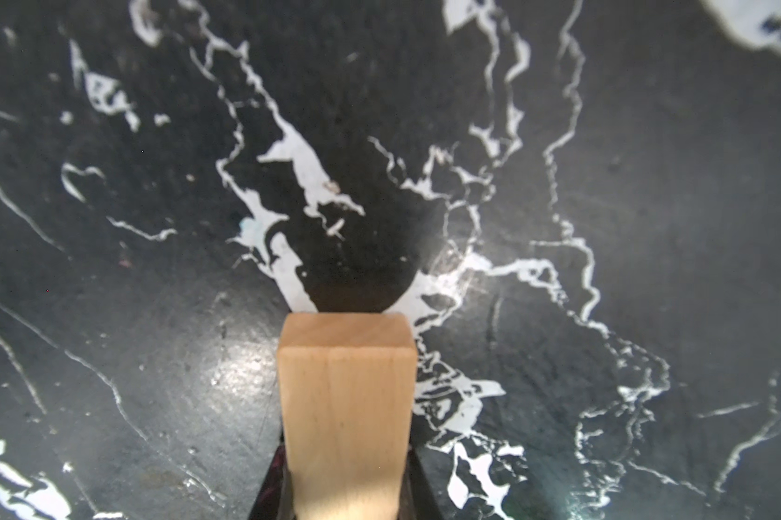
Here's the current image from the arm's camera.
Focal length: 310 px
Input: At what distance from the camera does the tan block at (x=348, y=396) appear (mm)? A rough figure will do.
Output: 66
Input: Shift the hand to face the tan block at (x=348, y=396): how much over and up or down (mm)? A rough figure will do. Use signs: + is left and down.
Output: (+1, -39)
